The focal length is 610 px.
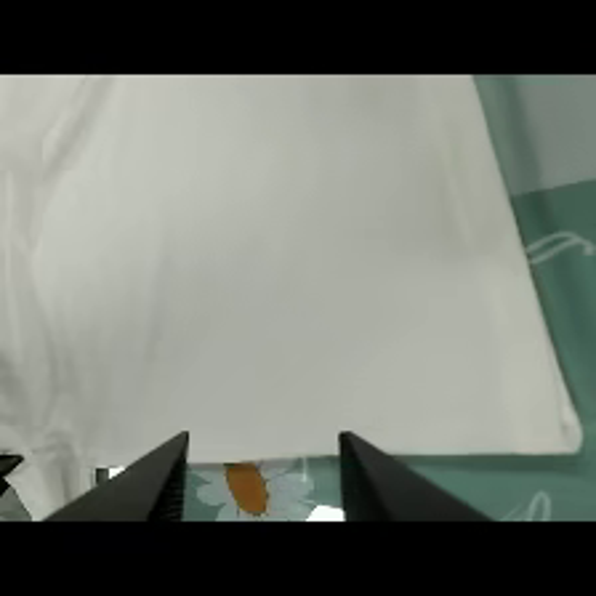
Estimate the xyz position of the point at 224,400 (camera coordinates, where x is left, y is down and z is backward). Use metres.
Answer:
(0.021, 0.042, -0.370)

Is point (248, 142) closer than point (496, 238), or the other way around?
point (496, 238)

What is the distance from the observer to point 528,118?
19.7 centimetres

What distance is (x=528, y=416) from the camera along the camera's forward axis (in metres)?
0.22

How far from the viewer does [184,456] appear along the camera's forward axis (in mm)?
180

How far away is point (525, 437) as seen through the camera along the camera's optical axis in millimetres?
227

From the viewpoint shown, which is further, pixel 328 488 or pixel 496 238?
pixel 328 488

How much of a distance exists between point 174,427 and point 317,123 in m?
0.24

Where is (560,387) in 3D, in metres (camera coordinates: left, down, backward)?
(-0.105, 0.019, -0.212)

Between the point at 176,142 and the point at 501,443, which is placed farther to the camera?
the point at 176,142

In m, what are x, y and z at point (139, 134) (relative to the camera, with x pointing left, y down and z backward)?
(0.071, -0.118, -0.364)

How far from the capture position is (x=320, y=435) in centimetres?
31.3

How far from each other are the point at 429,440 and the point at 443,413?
1.6 centimetres

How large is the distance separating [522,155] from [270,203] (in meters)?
0.13

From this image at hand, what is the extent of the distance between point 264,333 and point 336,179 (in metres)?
0.10

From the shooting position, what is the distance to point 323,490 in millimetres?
324

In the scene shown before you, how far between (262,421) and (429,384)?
12.1cm

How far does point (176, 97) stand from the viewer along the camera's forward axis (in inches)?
12.98

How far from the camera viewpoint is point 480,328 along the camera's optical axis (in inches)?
9.03

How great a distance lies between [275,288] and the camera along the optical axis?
31.0cm

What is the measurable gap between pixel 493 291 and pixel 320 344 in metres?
0.10
